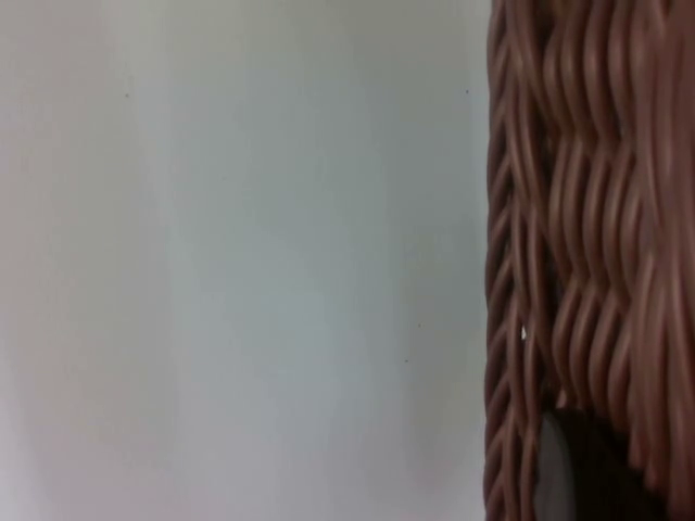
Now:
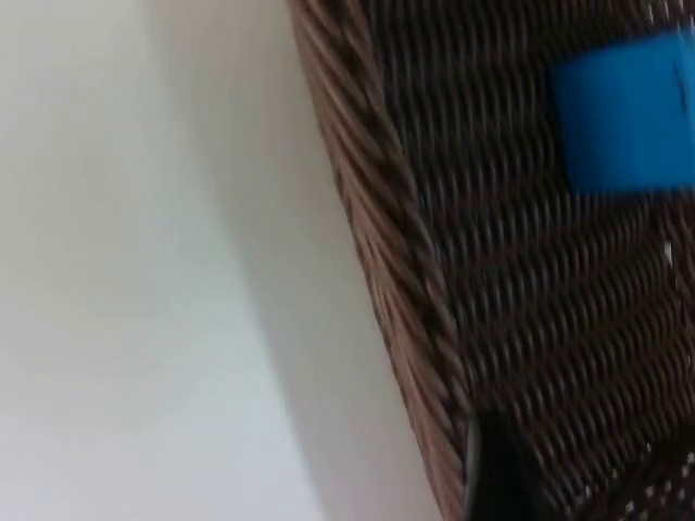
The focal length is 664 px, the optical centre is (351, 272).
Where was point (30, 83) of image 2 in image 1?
out of view
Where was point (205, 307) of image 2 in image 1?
out of view
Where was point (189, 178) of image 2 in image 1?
out of view
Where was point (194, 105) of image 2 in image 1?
out of view
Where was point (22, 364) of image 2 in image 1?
out of view
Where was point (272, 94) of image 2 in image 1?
out of view
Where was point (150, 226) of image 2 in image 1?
out of view
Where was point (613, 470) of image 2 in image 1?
on the gripper
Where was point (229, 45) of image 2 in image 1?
out of view
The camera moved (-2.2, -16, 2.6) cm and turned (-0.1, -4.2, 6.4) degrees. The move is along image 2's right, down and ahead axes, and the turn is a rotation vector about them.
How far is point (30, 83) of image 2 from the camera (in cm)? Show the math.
Same point in image 1: out of view, so can't triangulate
Depth by eye ≈ 18.7 cm
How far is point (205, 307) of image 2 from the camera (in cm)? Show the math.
Same point in image 1: out of view, so can't triangulate
Depth by eye ≈ 21.3 cm
